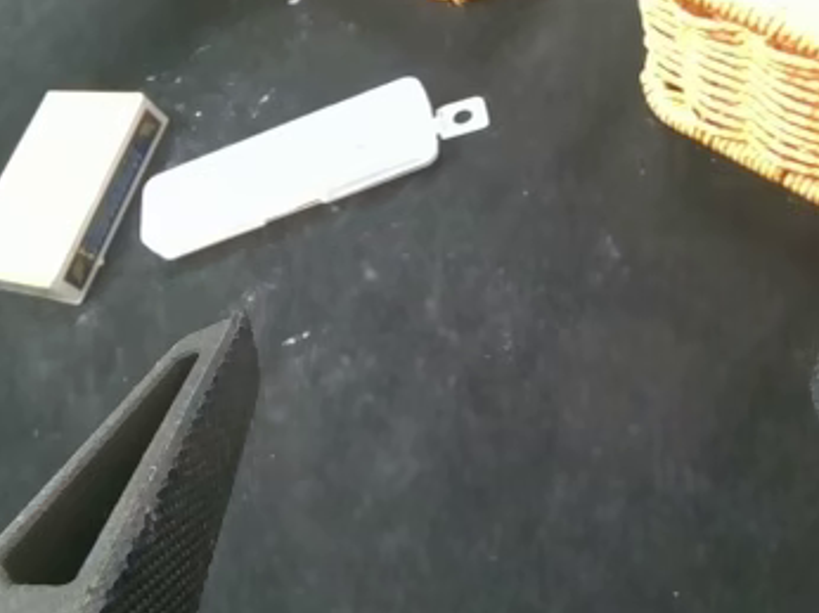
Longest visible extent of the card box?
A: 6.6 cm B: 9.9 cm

B

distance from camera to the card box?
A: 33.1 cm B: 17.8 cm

A

